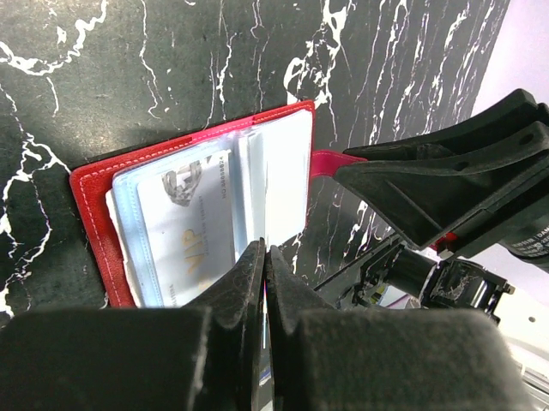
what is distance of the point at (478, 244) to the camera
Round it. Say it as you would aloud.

Twenty-one centimetres.

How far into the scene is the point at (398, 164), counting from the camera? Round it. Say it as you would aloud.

Twenty-one centimetres.

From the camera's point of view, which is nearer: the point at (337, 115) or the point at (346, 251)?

The point at (337, 115).

